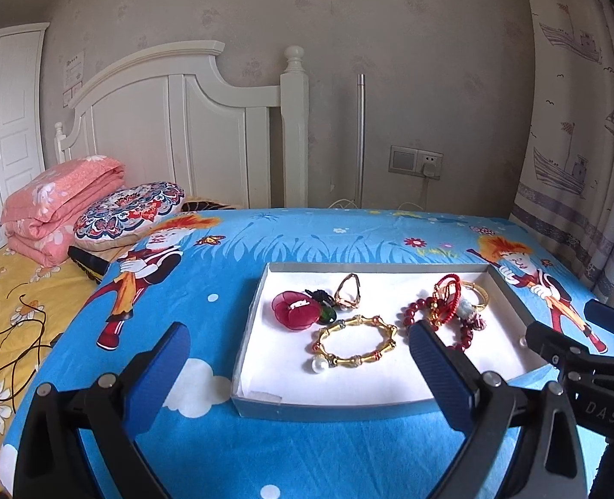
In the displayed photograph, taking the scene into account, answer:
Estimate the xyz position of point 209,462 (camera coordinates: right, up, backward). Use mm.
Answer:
(-66, -148, -130)

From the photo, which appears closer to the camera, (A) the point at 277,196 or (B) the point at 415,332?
(B) the point at 415,332

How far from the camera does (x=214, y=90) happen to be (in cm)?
74.1

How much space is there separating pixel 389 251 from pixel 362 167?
42.4 cm

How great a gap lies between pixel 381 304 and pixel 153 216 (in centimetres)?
58.0

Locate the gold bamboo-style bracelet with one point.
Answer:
(354, 341)

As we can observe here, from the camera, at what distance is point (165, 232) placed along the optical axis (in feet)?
1.368

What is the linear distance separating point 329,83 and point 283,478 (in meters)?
0.892

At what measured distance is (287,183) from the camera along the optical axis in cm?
82.7

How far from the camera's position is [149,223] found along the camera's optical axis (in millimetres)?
578

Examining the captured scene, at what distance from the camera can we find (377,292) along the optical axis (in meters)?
0.289

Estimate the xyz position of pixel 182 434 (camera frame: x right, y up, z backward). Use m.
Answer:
(-0.091, -0.138, -0.147)

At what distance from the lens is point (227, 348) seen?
228mm

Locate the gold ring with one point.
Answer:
(348, 291)

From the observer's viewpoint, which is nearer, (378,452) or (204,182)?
(378,452)

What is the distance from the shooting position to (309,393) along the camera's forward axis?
0.616 ft

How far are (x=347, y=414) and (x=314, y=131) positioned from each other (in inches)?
31.80

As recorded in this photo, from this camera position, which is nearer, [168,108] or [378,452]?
[378,452]

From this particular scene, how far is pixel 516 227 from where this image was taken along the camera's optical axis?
497mm
